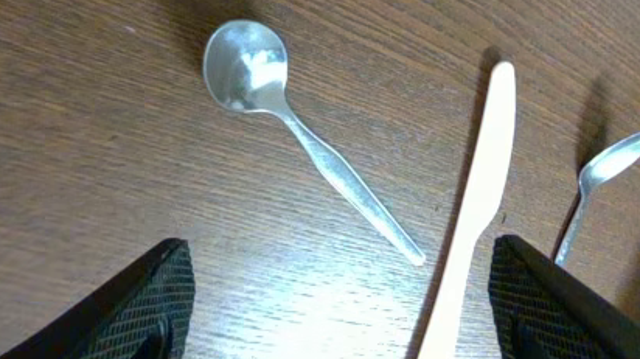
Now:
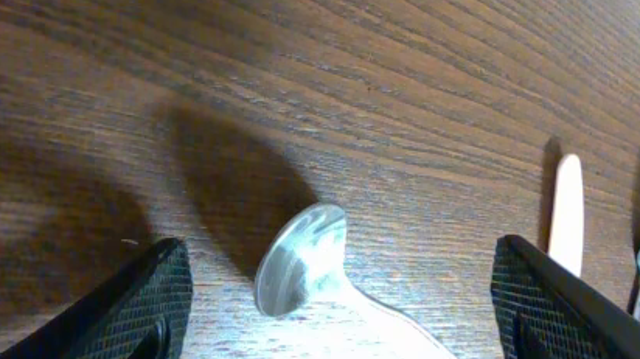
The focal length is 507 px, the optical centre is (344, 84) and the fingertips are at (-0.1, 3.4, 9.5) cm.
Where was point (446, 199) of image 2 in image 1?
[380, 69]
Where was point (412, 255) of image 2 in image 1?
[345, 105]
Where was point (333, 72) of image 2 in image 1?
out of view
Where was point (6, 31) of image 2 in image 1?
out of view
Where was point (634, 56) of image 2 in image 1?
out of view
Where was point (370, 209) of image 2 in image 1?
[311, 57]
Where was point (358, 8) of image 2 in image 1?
out of view
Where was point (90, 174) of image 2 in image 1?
out of view
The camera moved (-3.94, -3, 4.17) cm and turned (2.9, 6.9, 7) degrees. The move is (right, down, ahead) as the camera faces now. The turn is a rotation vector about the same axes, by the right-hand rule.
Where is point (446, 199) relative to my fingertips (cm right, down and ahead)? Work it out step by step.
Match in image 1: (380, 69)
Lens distortion: small
Corrected for the turn = (380, 69) rotated by (-2.9, -6.9, -7) degrees = (318, 94)
Shift in x = 318 - 446 = -128 px
Pixels from centre = 318 - 344 = -26 px
Depth = (focal length * move right - pixels from centre * move ahead) / shift = (507 * (-3.94) - (-26) * 4.17) / (-128) = (-1997.58 - (-108.42)) / (-128) = -1889.16 / (-128) = 14.8 cm
Right of the camera = (x - centre x) * depth / focal length = (446 - 344) * 14.8 / 507 = 3.0 cm
Down from the camera = (y - centre y) * depth / focal length = (199 - 84) * 14.8 / 507 = 3.4 cm
Offset = (right, down, depth) - fingertips = (3.0, 3.4, 14.8) - (-0.1, 3.4, 9.5) = (3.1, 0.0, 5.3) cm
If I closed now, would that point be between the fingertips? no
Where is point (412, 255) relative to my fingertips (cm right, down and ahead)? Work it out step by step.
Match in image 1: (345, 105)
Lens distortion: small
Corrected for the turn = (345, 105) rotated by (-2.9, -6.9, -7) degrees = (288, 134)
Shift in x = 288 - 412 = -124 px
Pixels from centre = 288 - 344 = -56 px
Depth = (focal length * move right - pixels from centre * move ahead) / shift = (507 * (-3.94) - (-56) * 4.17) / (-124) = (-1997.58 - (-233.52)) / (-124) = -1764.06 / (-124) = 14.2 cm
Right of the camera = (x - centre x) * depth / focal length = (412 - 344) * 14.2 / 507 = 1.9 cm
Down from the camera = (y - centre y) * depth / focal length = (255 - 84) * 14.2 / 507 = 4.8 cm
Offset = (right, down, depth) - fingertips = (1.9, 4.8, 14.2) - (-0.1, 3.4, 9.5) = (2.0, 1.4, 4.7) cm
If I closed now, would that point be between the fingertips? no
